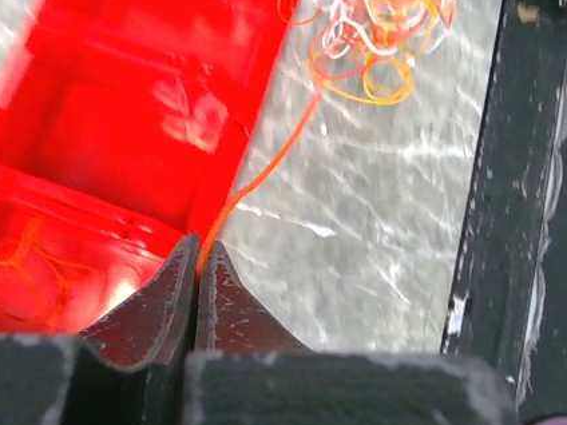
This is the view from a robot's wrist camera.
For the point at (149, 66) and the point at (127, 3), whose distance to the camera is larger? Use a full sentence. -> Between the point at (149, 66) and the point at (127, 3), the one lying at greater depth is the point at (127, 3).
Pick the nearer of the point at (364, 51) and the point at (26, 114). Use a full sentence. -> Comparing the point at (364, 51) and the point at (26, 114), the smaller distance from the camera belongs to the point at (26, 114).
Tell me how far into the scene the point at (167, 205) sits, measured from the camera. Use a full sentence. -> The photo places the point at (167, 205) at a depth of 42.3 cm.
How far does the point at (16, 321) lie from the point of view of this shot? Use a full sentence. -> The estimated depth of the point at (16, 321) from the camera is 39.0 cm.
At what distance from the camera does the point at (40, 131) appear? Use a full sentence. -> The distance between the lens and the point at (40, 131) is 41.0 cm.
